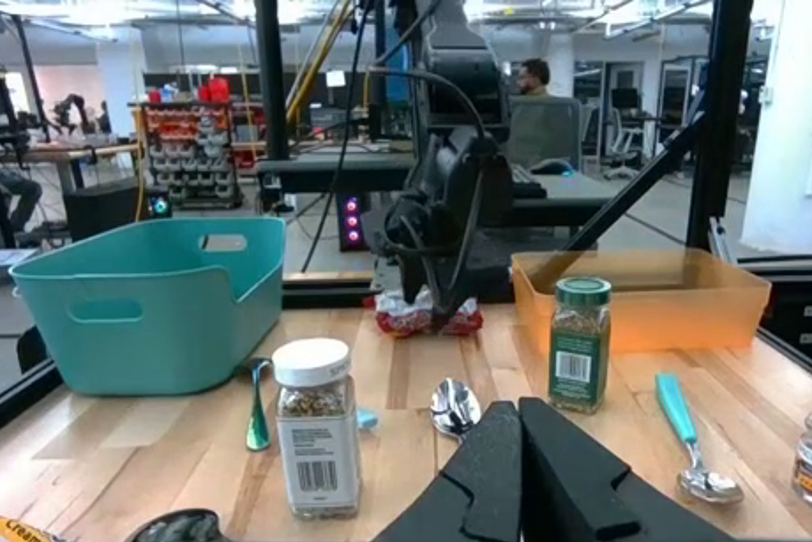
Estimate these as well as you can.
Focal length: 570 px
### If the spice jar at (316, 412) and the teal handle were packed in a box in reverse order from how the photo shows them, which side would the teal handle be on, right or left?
left

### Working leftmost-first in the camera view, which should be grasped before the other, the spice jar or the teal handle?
the spice jar

